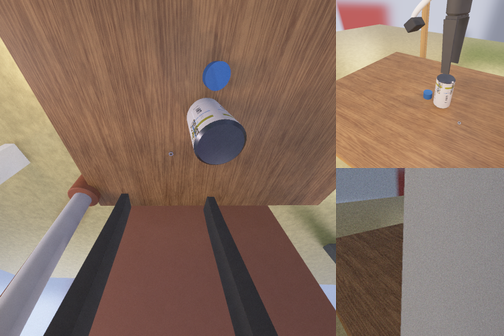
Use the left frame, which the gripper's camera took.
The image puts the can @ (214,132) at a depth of 16 cm.
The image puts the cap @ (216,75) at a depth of 20 cm.
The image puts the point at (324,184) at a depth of 37 cm.
